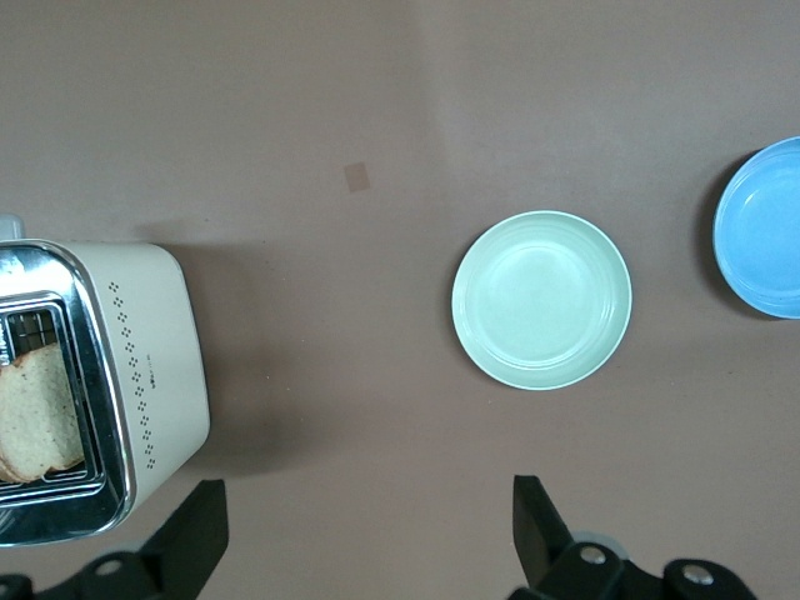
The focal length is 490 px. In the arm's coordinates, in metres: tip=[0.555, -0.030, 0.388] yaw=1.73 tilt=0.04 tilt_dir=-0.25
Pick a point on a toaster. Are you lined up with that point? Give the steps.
Toaster: pixel (109, 303)
Going straight down, the gripper lands at: (400, 317)
Error right in the image ≈ -0.236 m
Error up in the image ≈ 0.040 m
Image right, in the arm's axes = (cos(yaw), sin(yaw)) = (cos(1.73), sin(1.73)) = (-0.159, 0.987)
Image up, in the arm's axes = (-sin(yaw), cos(yaw)) = (-0.987, -0.159)
Move = error right × image right + error up × image up = -0.236 × (-0.159, 0.987) + 0.040 × (-0.987, -0.159) = (-0.002, -0.239) m
Goal = tip + move = (0.555, -0.030) + (-0.002, -0.239) = (0.553, -0.269) m
Length of the move = √((-0.002)² + (-0.239)²) = 0.239 m
Lined up (within 0.02 m)? 0.239 ≥ 0.02, so no
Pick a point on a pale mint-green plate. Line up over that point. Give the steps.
Pale mint-green plate: pixel (543, 296)
Going straight down, the gripper lands at: (400, 317)
Error right in the image ≈ 0.162 m
Error up in the image ≈ 0.022 m
Image right, in the arm's axes = (cos(yaw), sin(yaw)) = (cos(1.73), sin(1.73)) = (-0.159, 0.987)
Image up, in the arm's axes = (-sin(yaw), cos(yaw)) = (-0.987, -0.159)
Move = error right × image right + error up × image up = 0.162 × (-0.159, 0.987) + 0.022 × (-0.987, -0.159) = (-0.047, 0.156) m
Goal = tip + move = (0.555, -0.030) + (-0.047, 0.156) = (0.508, 0.126) m
Length of the move = √((-0.047)² + 0.156²) = 0.163 m
Lined up before moving (within 0.02 m)? 0.163 ≥ 0.02, so no
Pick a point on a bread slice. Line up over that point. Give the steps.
Bread slice: pixel (40, 436)
Going straight down, the gripper lands at: (400, 317)
Error right in the image ≈ -0.281 m
Error up in the image ≈ -0.062 m
Image right, in the arm's axes = (cos(yaw), sin(yaw)) = (cos(1.73), sin(1.73)) = (-0.159, 0.987)
Image up, in the arm's axes = (-sin(yaw), cos(yaw)) = (-0.987, -0.159)
Move = error right × image right + error up × image up = -0.281 × (-0.159, 0.987) + (-0.062) × (-0.987, -0.159) = (0.106, -0.267) m
Goal = tip + move = (0.555, -0.030) + (0.106, -0.267) = (0.661, -0.297) m
Length of the move = √(0.106² + (-0.267)²) = 0.287 m
Lined up before moving (within 0.02 m)? 0.287 ≥ 0.02, so no
